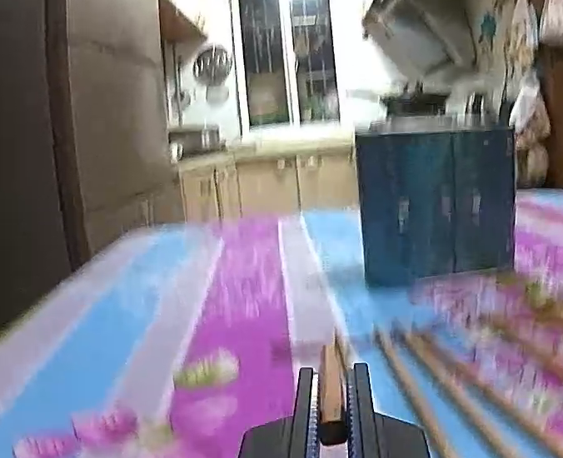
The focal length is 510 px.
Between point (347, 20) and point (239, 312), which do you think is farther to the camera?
point (347, 20)

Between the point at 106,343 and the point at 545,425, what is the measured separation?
0.316 m

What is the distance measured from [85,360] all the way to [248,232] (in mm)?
415

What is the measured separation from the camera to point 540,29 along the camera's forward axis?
1.495 meters

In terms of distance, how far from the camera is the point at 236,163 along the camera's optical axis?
10.867 ft

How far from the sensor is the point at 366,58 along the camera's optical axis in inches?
142.78

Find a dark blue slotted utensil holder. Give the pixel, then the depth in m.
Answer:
(435, 203), 0.421 m

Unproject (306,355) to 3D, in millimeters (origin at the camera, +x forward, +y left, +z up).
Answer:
(331, -16, -83)

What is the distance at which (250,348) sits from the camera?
0.352 metres

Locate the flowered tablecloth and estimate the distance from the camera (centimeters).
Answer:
(132, 345), 37.6 centimeters

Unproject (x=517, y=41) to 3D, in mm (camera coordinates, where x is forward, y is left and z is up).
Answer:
(1624, -836, 688)

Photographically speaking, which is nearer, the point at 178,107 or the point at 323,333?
the point at 323,333

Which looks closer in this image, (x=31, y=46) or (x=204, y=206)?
(x=31, y=46)

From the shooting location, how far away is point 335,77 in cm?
380.4

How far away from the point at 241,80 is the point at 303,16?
0.696 m

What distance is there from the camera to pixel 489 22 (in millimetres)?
2077

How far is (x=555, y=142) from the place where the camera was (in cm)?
158.3

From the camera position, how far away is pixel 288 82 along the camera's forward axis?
3796mm

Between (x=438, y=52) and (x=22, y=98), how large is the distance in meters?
2.220
